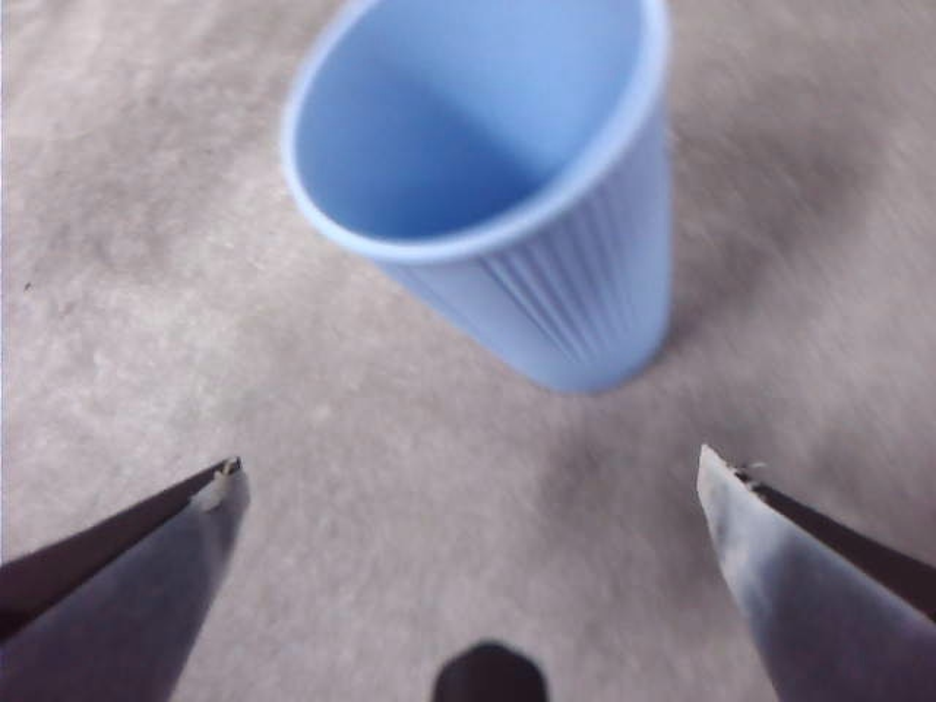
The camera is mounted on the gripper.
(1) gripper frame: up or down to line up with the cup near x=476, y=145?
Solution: up
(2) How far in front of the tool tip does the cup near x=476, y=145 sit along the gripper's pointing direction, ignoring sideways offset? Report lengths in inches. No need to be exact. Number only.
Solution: 3
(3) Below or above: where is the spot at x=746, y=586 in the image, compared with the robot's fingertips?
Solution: below
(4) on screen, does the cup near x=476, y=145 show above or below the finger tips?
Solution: above
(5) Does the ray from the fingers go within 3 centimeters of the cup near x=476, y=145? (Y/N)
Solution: N
